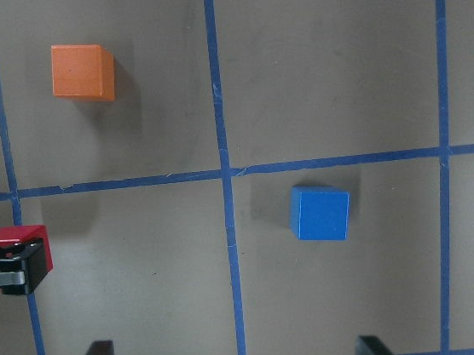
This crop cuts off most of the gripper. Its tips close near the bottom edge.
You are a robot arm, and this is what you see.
In the wrist view, how should the gripper be shifted to sit in line with the blue block at <319, 208>? Round it. Write numbers in words.
Right four inches, up one inch.
Distance from the end of the fingers to the red block at <7, 236>, please. Round it. Write numbers in words.
Eleven inches.
how much further does the gripper need to advance to be level with the blue block at <319, 208>
Round it. Write numbers in words.
Nine inches.
